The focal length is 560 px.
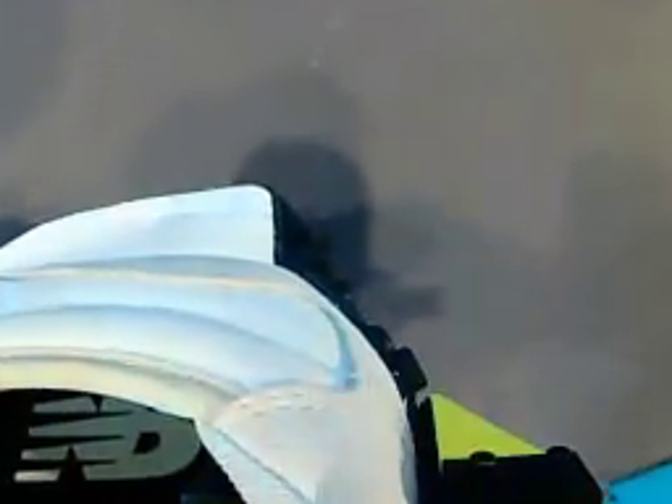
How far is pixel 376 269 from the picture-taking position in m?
0.29

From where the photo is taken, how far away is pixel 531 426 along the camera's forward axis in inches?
12.54

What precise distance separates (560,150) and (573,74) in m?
0.04

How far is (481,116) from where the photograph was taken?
280mm

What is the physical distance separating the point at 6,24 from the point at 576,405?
0.41 m

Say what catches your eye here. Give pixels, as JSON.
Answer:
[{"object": "shoe", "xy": [40, 395]}]

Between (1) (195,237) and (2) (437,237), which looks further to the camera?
(2) (437,237)

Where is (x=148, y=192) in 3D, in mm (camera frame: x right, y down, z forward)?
(-99, -29, 277)

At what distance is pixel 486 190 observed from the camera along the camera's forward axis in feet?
0.95

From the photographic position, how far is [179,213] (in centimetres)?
13.6

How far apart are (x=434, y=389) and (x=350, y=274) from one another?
8.5 cm

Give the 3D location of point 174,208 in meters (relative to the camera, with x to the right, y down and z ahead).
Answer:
(-0.041, -0.010, 0.137)

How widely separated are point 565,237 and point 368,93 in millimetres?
138

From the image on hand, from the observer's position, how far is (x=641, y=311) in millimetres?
310

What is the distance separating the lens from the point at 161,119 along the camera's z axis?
27.0 cm

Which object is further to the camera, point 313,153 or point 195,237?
point 313,153

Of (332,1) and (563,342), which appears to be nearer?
(332,1)

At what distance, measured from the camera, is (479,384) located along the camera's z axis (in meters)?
0.31
